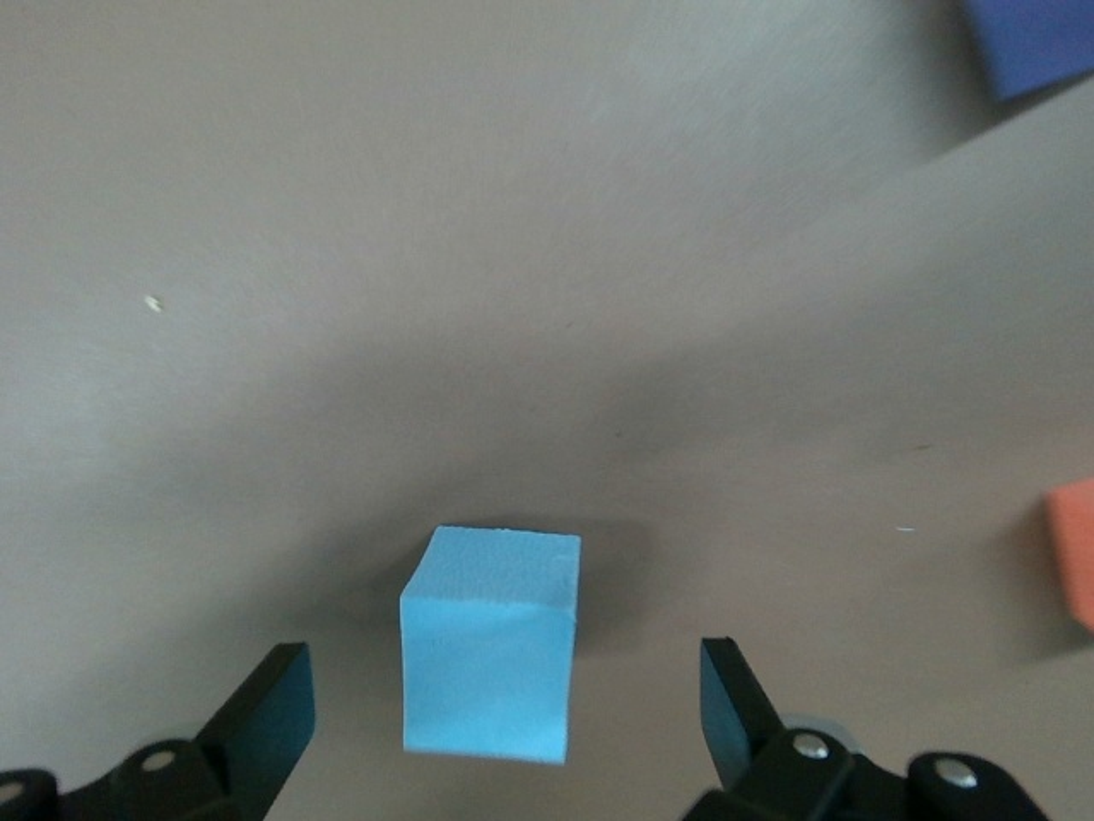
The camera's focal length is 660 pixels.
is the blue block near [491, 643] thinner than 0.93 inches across no
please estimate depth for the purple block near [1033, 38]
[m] Estimated at 0.196 metres.
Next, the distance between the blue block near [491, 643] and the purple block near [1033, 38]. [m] approx 0.244 metres
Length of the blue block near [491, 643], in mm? 79 millimetres end to end.
